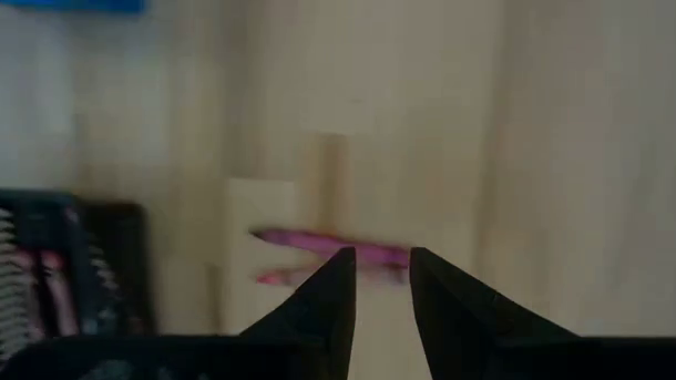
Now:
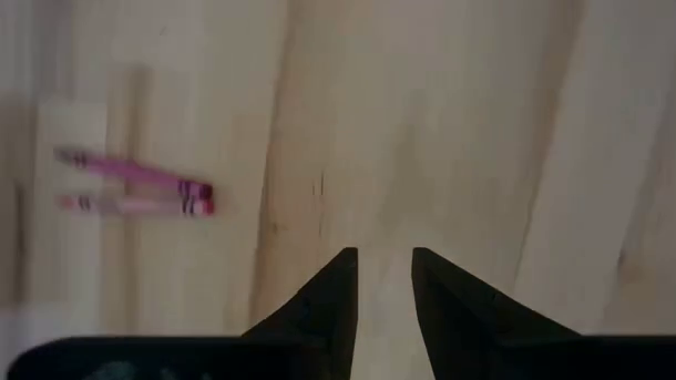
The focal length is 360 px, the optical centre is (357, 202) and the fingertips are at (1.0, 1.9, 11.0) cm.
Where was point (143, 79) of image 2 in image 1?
[337, 148]
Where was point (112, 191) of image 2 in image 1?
[310, 264]
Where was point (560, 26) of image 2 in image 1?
out of view
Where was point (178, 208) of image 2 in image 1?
[385, 278]
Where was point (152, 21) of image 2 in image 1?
[344, 88]
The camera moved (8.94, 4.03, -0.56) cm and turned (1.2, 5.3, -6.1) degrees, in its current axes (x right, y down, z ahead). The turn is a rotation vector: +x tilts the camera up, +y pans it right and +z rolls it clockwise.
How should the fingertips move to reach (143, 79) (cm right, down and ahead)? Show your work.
Same point in image 1: (337, 148)
Lens distortion: small
Without the rotation = (337, 148) rotated by (-1.2, -5.3, 6.1) degrees = (309, 152)
Disparity in x = 309 - 143 = 166 px
Pixels from centre = 309 - 357 = -48 px
Depth = (focal length · move right - pixels from centre · move ahead) / disparity = (360 · 8.94 - (-48) · (-0.56)) / 166 = (3218.4 - 26.88) / 166 = 3191.52 / 166 = 19.2 cm
Right of the camera ≈ -11.5 cm
Down from the camera ≈ -6.7 cm
From the fingertips = (right, down, depth) - fingertips = (-11.5, -6.7, 19.2) - (1.0, 1.9, 11.0) = (-12.5, -8.6, 8.2) cm
Between the fingers? no
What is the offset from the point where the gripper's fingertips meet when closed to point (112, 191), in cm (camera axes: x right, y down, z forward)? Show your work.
Same point in image 1: (310, 264)
Lens distortion: small
Without the rotation = (310, 264) rotated by (-1.2, -5.3, 6.1) degrees = (269, 266)
Disparity in x = 269 - 112 = 157 px
Pixels from centre = 269 - 357 = -88 px
Depth = (focal length · move right - pixels from centre · move ahead) / disparity = (360 · 8.94 - (-88) · (-0.56)) / 157 = (3218.4 - 49.28) / 157 = 3169.12 / 157 = 20.2 cm
Right of the camera ≈ -13.9 cm
Down from the camera ≈ -0.6 cm
From the fingertips = (right, down, depth) - fingertips = (-13.9, -0.6, 20.2) - (1.0, 1.9, 11.0) = (-14.9, -2.5, 9.2) cm
Between the fingers? no
